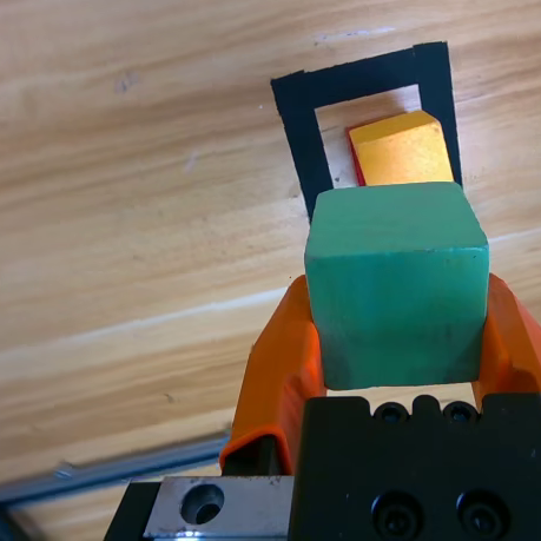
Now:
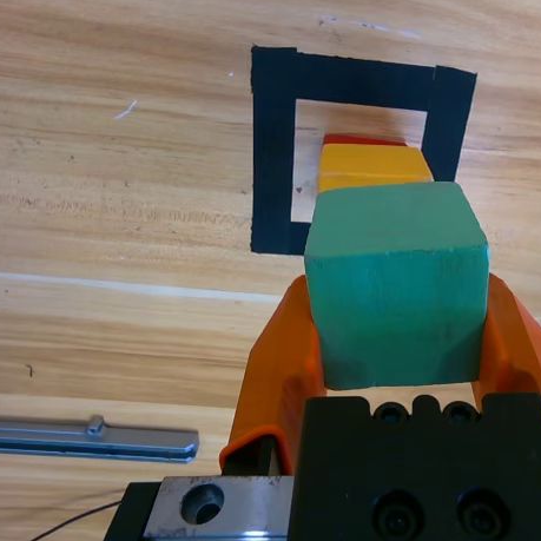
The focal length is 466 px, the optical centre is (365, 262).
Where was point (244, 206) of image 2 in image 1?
[299, 207]
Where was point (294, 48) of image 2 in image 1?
[301, 71]
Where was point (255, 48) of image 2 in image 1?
[273, 81]
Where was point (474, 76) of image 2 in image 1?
[444, 43]
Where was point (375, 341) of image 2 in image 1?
moved
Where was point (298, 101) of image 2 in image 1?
[316, 110]
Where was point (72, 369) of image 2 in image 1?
[201, 388]
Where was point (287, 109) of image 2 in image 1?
[309, 119]
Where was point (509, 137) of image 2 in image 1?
[489, 81]
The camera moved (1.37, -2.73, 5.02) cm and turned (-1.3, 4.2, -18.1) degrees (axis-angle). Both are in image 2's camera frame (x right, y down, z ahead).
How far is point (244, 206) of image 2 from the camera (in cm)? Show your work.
Same point in image 1: (299, 207)
Lens distortion: small
Corrected for the turn = (299, 207) rotated by (1.3, -4.2, 18.1) degrees = (286, 172)
Shift in x = 286 - 244 = 42 px
Pixels from centre = 286 - 365 = -79 px
Depth = (focal length * move right - pixels from centre * move ahead) / shift = (466 * 1.37 - (-79) * 5.02) / 42 = (638.42 - (-396.58)) / 42 = 1035 / 42 = 24.6 cm
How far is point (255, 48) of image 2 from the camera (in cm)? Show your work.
Same point in image 1: (273, 81)
Lens distortion: small
Corrected for the turn = (273, 81) rotated by (1.3, -4.2, 18.1) degrees = (301, 41)
Shift in x = 301 - 255 = 46 px
Pixels from centre = 301 - 365 = -64 px
Depth = (focal length * move right - pixels from centre * move ahead) / shift = (466 * 1.37 - (-64) * 5.02) / 46 = (638.42 - (-321.28)) / 46 = 959.7 / 46 = 20.9 cm
